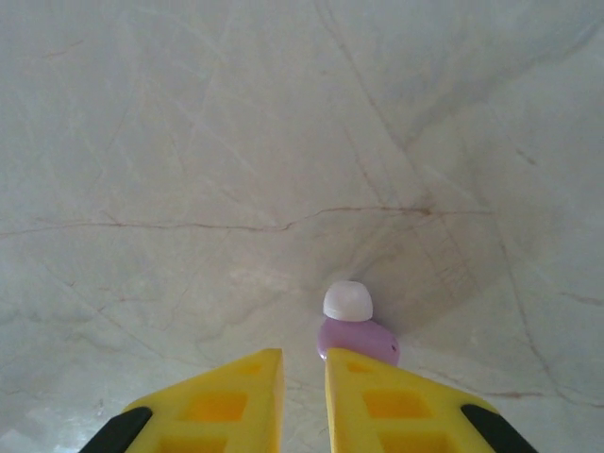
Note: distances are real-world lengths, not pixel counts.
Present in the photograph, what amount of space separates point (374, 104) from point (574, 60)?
38 millimetres

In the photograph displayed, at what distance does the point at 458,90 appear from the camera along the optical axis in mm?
78

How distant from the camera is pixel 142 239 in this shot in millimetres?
121

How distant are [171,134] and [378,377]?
83 mm

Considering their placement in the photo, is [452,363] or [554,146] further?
[452,363]

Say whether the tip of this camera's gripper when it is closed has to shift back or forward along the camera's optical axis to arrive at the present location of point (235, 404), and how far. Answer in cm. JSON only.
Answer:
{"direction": "back", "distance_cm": 2.2}

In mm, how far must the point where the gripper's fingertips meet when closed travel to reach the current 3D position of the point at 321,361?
21

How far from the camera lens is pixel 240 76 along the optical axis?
93 millimetres

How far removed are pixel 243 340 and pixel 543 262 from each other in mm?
87

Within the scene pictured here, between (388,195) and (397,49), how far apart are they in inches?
1.28

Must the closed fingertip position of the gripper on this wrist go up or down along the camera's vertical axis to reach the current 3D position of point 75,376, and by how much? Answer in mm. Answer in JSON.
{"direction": "down", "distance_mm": 28}

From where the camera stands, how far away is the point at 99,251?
12.9 cm

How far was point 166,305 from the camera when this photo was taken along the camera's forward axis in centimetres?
12.6

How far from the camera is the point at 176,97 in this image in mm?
101

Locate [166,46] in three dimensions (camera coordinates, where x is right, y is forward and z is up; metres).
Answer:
(-0.035, 0.097, 0.048)

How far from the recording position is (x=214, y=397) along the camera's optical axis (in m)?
0.07

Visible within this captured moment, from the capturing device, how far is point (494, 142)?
0.08 meters

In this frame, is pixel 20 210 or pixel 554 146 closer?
pixel 554 146

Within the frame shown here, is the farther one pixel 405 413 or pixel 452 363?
pixel 452 363

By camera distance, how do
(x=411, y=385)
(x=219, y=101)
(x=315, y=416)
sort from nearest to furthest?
(x=411, y=385) → (x=219, y=101) → (x=315, y=416)

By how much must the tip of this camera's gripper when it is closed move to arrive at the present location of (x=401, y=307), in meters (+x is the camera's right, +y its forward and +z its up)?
(0.026, 0.005, 0.014)

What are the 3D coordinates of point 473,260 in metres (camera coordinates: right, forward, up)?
(0.042, 0.088, -0.008)

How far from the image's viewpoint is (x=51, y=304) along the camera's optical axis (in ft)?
0.48

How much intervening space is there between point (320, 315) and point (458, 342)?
37 millimetres

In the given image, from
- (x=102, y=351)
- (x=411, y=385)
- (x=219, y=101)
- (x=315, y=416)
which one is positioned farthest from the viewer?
(x=102, y=351)

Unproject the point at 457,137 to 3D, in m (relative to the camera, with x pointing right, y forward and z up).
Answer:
(0.035, 0.081, 0.020)

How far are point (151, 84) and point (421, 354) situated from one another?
0.344 ft
